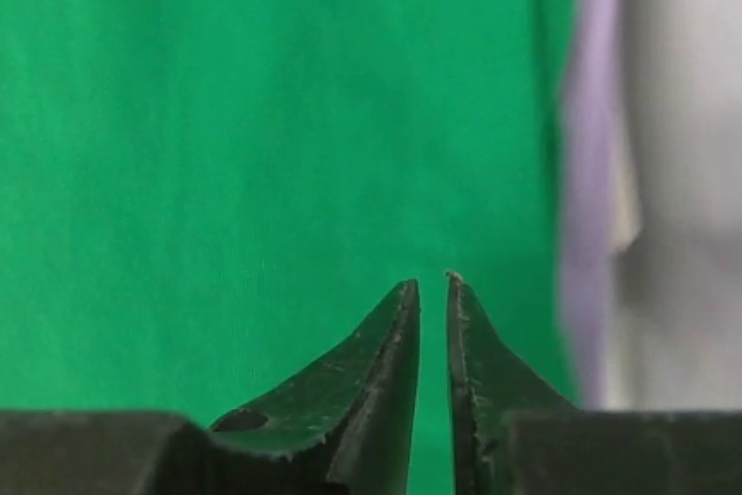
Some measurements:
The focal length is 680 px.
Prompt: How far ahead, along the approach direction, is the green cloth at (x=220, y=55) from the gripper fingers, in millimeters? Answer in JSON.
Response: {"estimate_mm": 81}

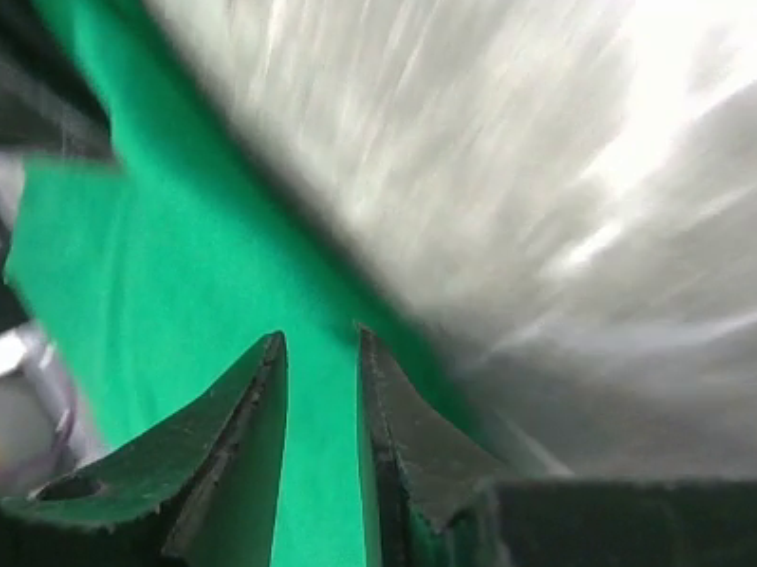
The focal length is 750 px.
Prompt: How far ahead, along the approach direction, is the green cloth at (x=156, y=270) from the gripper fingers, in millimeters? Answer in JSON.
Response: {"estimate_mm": 63}

